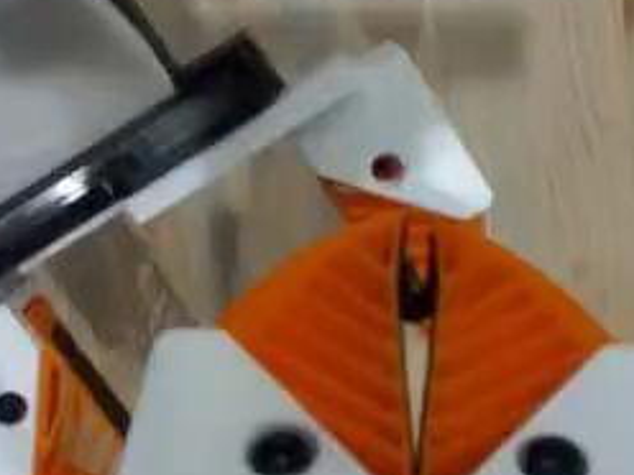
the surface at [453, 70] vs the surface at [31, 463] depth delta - 15.1 centimetres
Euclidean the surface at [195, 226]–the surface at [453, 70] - 14.2 centimetres
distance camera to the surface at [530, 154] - 44.3 centimetres
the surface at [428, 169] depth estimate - 26.2 centimetres
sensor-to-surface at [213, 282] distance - 45.2 centimetres
